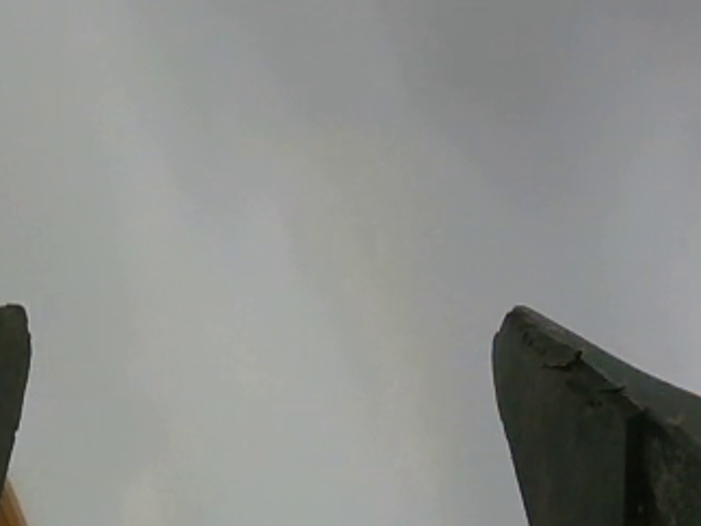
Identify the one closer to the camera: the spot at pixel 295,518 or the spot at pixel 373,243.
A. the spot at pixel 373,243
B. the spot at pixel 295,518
A. the spot at pixel 373,243
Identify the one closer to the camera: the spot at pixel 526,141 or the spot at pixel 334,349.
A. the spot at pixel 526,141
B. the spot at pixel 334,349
A. the spot at pixel 526,141
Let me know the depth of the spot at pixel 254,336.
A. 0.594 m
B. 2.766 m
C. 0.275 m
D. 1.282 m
C. 0.275 m
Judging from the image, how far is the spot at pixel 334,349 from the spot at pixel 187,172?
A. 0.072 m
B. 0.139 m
A. 0.072 m
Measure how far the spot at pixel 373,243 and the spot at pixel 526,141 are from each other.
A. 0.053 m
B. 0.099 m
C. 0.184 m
A. 0.053 m
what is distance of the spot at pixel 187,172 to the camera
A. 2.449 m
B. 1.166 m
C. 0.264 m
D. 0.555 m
C. 0.264 m
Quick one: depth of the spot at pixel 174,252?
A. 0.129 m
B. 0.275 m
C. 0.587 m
B. 0.275 m
